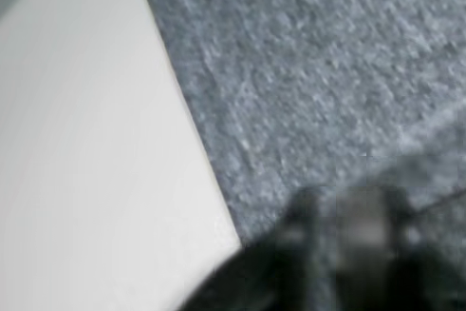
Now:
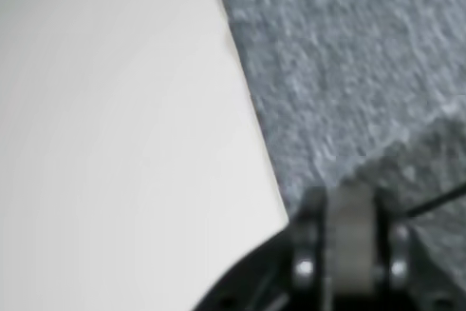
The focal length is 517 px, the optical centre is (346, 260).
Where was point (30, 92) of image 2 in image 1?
[63, 216]
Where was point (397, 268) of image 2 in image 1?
on the gripper
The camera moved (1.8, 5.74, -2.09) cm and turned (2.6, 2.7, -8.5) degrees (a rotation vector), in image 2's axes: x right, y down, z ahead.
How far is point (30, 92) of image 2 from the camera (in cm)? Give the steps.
Match in image 1: (63, 216)
Lens distortion: small
Corrected for the turn = (63, 216) rotated by (-2.6, -2.7, 8.5) degrees = (40, 195)
Shift in y = 195 - 92 = 103 px
Pixels from centre = 195 - 260 = -65 px
Depth = (focal length * move down - pixels from centre * move ahead) / shift = (517 * 5.74 - (-65) * (-2.09)) / 103 = (2967.58 - 135.85) / 103 = 2831.73 / 103 = 27.5 cm
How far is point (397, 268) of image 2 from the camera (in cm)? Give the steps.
Match in image 1: it moves with the camera, so can't triangulate
Depth by eye ~ 9.3 cm
